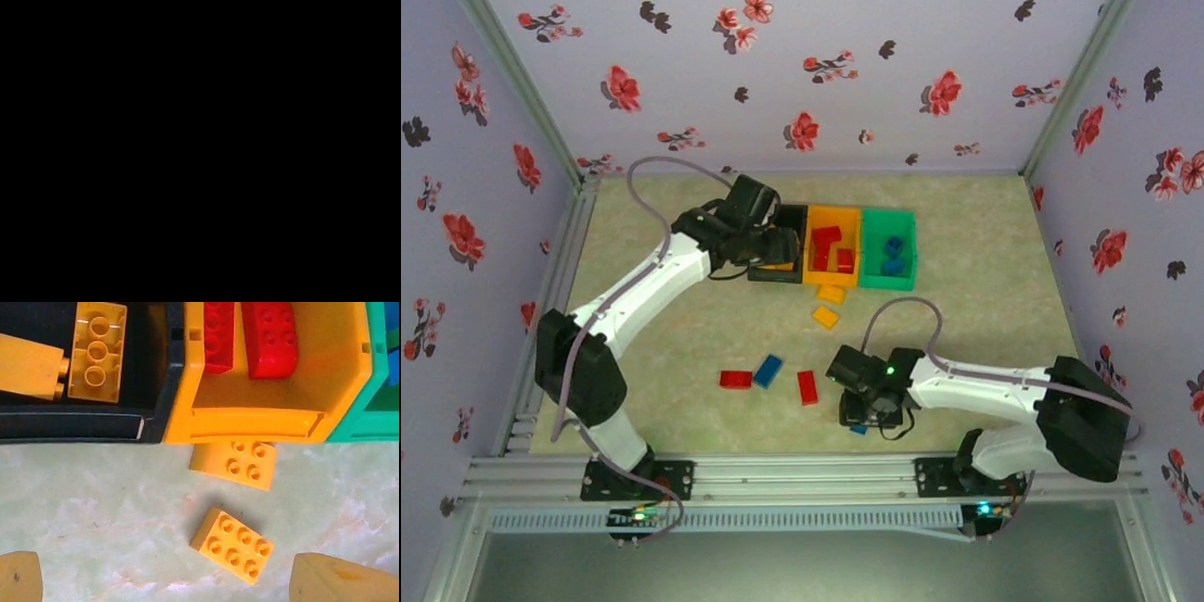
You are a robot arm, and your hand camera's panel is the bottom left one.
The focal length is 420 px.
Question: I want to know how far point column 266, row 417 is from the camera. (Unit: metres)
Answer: 0.275 metres

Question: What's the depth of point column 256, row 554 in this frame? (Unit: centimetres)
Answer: 29.8 centimetres

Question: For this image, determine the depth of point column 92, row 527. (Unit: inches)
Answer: 10.8 inches

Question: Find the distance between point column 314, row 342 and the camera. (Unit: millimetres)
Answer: 296 millimetres

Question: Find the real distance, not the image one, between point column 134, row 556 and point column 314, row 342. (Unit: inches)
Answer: 7.6 inches

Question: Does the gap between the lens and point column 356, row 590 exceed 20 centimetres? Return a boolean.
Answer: False

